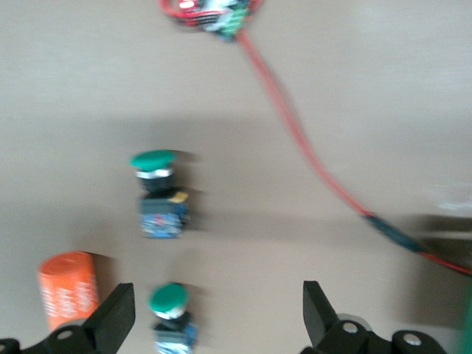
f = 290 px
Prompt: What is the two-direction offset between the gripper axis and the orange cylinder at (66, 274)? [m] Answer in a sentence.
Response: To line the gripper up with the orange cylinder at (66, 274) in its own frame, it should move 0.160m left and 0.042m down.

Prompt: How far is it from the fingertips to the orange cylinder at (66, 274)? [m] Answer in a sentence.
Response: The orange cylinder at (66, 274) lies roughly 0.201m from the fingertips.

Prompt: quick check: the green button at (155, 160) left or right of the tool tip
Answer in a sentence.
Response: For alignment with the green button at (155, 160), the direction of travel is left.

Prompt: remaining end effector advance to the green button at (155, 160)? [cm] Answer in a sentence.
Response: Along the gripper's pointing direction, the green button at (155, 160) lies ahead of the fingertips by 8.7cm.

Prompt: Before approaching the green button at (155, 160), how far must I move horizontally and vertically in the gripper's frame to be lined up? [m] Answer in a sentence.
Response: To center the green button at (155, 160) on the tool axis, the gripper moves 0.061m left and 0.072m up.

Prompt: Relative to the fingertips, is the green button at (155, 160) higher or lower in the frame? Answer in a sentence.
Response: In the frame, the green button at (155, 160) appears higher than the fingertips.

